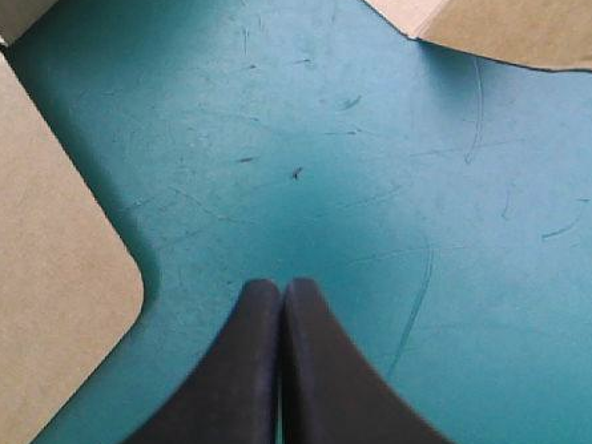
In three-dimensional space, how far apart are the surface at (289, 63) and the surface at (13, 297)?
a. 0.044m
b. 0.132m
c. 0.076m
d. 0.025m
b.
What distance separates the surface at (289, 63) from the camera?
a. 0.235m
b. 0.113m
a.
I need to know if the surface at (13, 297) is closer than 0.3m to the camera.
a. Yes
b. No
a.
Tell me the distance from the viewpoint to the surface at (343, 97).
a. 0.478m
b. 0.236m
c. 0.117m
b.
What depth does the camera see the surface at (132, 225) at?
a. 0.111m
b. 0.241m
b.
Is the surface at (8, 359) nearer than 0.1m to the camera or not?
a. Yes
b. No
b.
What's the straight distance from the surface at (343, 97) over to the surface at (132, 225)?
a. 0.045m
b. 0.091m
b.
what is distance of the surface at (60, 145) to the camera
a. 0.236m
b. 0.083m
c. 0.050m
d. 0.140m
a.
